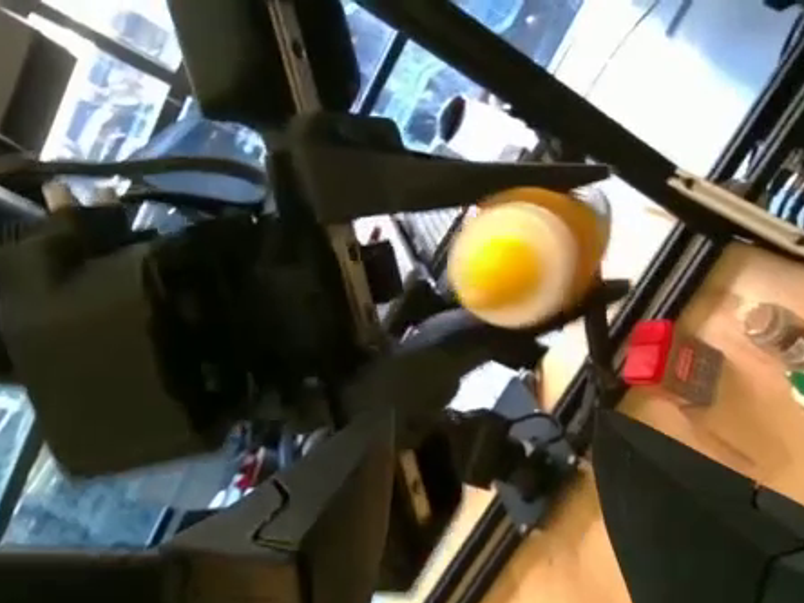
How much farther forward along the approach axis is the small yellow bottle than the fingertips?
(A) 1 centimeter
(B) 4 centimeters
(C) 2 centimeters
(B) 4 centimeters
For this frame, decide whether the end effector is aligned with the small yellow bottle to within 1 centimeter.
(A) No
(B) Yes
(A) No
